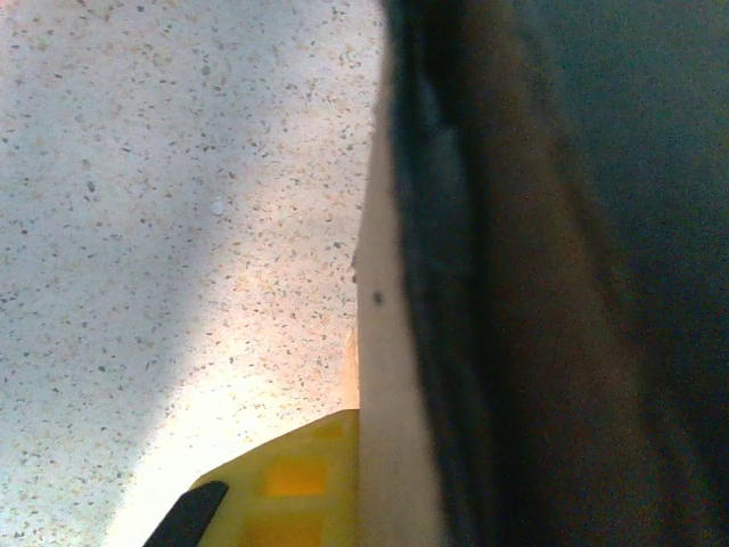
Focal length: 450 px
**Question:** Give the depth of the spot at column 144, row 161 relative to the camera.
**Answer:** 23.3 centimetres.

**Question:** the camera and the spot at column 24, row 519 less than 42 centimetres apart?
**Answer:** Yep.

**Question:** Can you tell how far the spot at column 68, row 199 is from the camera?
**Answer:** 23.0 centimetres.

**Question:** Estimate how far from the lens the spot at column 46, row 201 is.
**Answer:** 22.7 centimetres.

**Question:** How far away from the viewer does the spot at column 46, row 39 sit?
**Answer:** 20.9 centimetres.

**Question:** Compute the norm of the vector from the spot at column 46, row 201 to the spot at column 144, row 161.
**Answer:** 5.3 centimetres.

